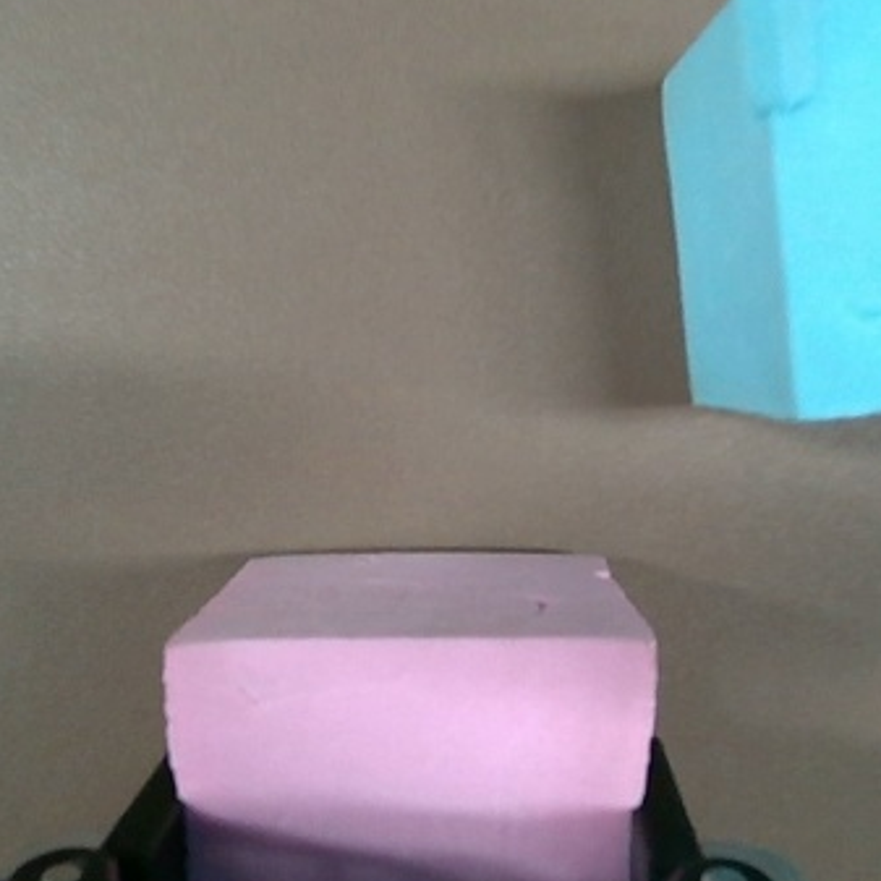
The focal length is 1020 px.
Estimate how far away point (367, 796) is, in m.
0.125
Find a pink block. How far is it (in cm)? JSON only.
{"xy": [409, 733], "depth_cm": 12.4}
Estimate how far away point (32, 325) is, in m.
0.189
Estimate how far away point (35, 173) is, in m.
0.187
